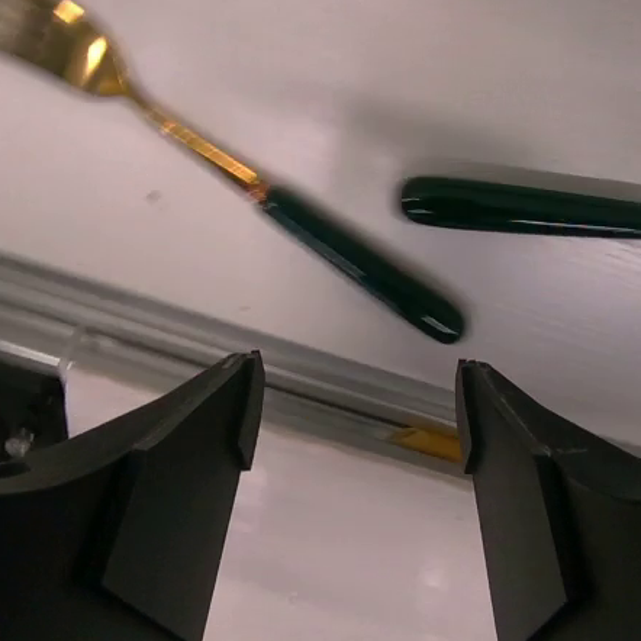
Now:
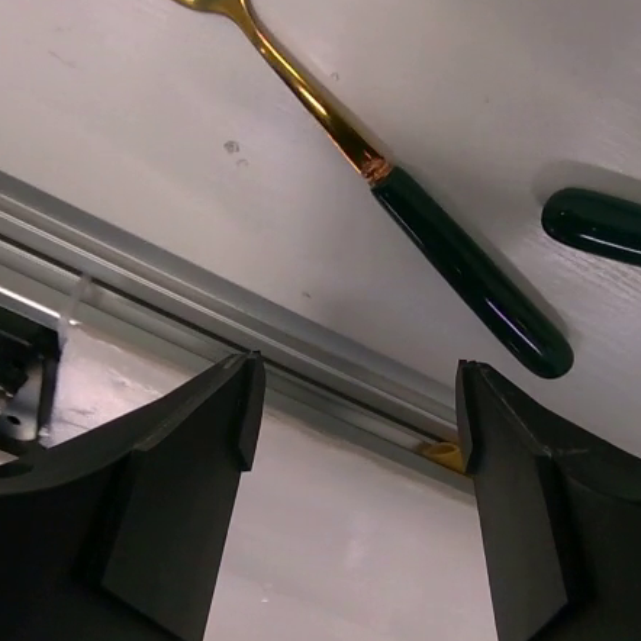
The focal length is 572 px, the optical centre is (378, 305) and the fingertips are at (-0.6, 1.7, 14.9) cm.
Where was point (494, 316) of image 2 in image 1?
[392, 298]
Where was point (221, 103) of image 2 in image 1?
[135, 163]
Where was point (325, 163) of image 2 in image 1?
[223, 194]
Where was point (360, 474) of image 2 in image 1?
[339, 467]
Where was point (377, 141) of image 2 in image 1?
[257, 168]
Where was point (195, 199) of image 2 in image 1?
[138, 245]
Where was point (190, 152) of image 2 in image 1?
[124, 208]
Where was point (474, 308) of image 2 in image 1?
[378, 295]
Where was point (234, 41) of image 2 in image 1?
[128, 113]
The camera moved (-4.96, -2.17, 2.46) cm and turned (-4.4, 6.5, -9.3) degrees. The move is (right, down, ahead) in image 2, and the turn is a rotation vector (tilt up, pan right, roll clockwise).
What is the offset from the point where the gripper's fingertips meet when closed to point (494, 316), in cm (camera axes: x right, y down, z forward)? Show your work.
Same point in image 1: (392, 298)
Lens distortion: small
Without the rotation = (392, 298) rotated by (4.4, -6.5, 9.3) degrees = (332, 251)
Disparity in x = 332 - 494 = -162 px
Pixels from centre = 332 - 378 = -46 px
Depth = (focal length * move right - pixels from centre * move ahead) / disparity = (572 * (-4.96) - (-46) * 2.46) / (-162) = (-2837.12 - (-113.16)) / (-162) = -2723.96 / (-162) = 16.8 cm
Right of the camera = (x - centre x) * depth / focal length = (494 - 378) * 16.8 / 572 = 3.4 cm
Down from the camera = (y - centre y) * depth / focal length = (316 - 305) * 16.8 / 572 = 0.3 cm
Offset = (right, down, depth) - fingertips = (3.4, 0.3, 16.8) - (-0.6, 1.7, 14.9) = (4.0, -1.4, 1.9) cm
Is that point where the fingertips would close? no
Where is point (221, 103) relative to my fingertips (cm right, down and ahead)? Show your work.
Same point in image 1: (135, 163)
Lens distortion: small
Without the rotation = (135, 163) rotated by (4.4, -6.5, 9.3) degrees = (80, 60)
Disparity in x = 80 - 221 = -141 px
Pixels from centre = 80 - 378 = -298 px
Depth = (focal length * move right - pixels from centre * move ahead) / disparity = (572 * (-4.96) - (-298) * 2.46) / (-141) = (-2837.12 - (-733.08)) / (-141) = -2104.04 / (-141) = 14.9 cm
Right of the camera = (x - centre x) * depth / focal length = (221 - 378) * 14.9 / 572 = -4.1 cm
Down from the camera = (y - centre y) * depth / focal length = (103 - 305) * 14.9 / 572 = -5.3 cm
Offset = (right, down, depth) - fingertips = (-4.1, -5.3, 14.9) - (-0.6, 1.7, 14.9) = (-3.5, -7.0, 0.0) cm
Is that point where the fingertips would close? no
